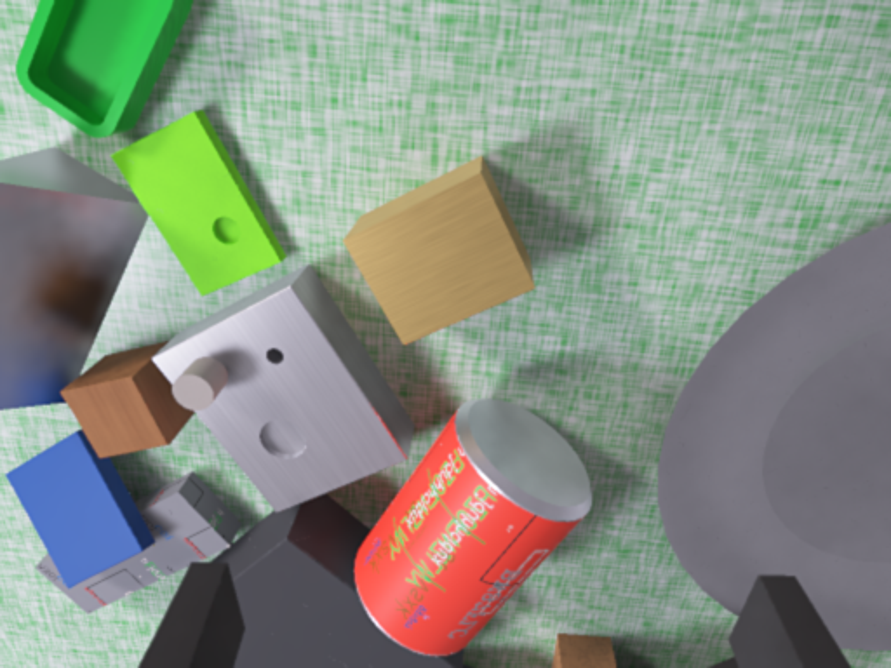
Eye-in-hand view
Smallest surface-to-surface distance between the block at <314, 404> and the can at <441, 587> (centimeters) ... 0.6
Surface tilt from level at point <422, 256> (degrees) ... 0
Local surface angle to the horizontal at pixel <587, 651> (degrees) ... 90
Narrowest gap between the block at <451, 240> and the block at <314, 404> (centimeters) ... 3.2
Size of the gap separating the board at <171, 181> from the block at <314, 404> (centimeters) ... 0.8
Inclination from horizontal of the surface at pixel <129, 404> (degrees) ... 0
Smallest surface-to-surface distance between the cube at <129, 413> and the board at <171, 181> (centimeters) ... 3.6
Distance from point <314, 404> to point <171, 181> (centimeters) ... 11.7
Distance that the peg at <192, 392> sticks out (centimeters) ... 1.7
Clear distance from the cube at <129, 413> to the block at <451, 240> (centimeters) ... 12.0
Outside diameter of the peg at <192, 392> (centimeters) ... 1.8
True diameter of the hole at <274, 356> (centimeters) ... 0.8
